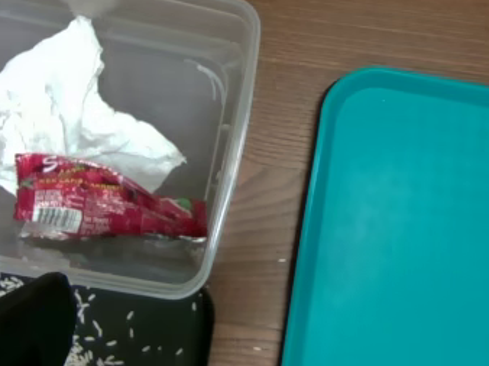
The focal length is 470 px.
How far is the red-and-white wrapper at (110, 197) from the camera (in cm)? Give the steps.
Actual size ≈ 12.2 cm
Endpoints: (17, 195), (196, 200)
Size in the image = √((196 − 17)² + (200 − 195)²) = 179 px
Depth = focal length × actual size ÷ size in the image = 470 × 12.2 ÷ 179 = 32.0 cm
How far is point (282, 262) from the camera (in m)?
0.37
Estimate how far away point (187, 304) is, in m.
0.35
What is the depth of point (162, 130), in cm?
37.1
